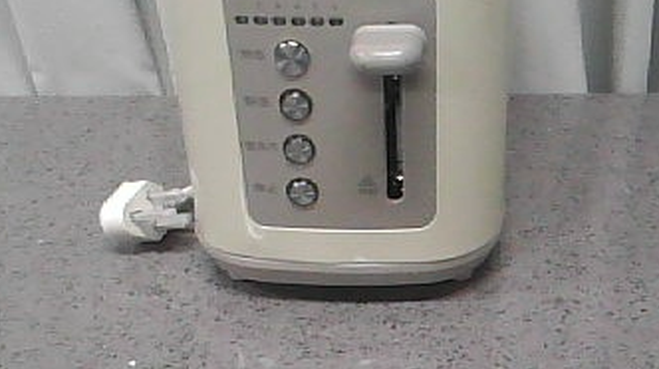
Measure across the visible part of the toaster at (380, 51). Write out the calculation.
True size ≈ 14.0 cm
Edges: (171, 51), (507, 51)
Apparent size = 507 - 171 = 336 px
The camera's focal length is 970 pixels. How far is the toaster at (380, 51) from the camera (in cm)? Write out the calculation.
Depth = focal length * true size / apparent size = 970 * 14.0 / 336 = 40.4 cm
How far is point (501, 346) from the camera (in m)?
0.43
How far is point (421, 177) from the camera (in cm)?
42.0
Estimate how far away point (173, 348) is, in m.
0.43
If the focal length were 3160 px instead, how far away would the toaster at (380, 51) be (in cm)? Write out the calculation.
Depth = focal length * true size / apparent size = 3160 * 14.0 / 336 = 131.7 cm
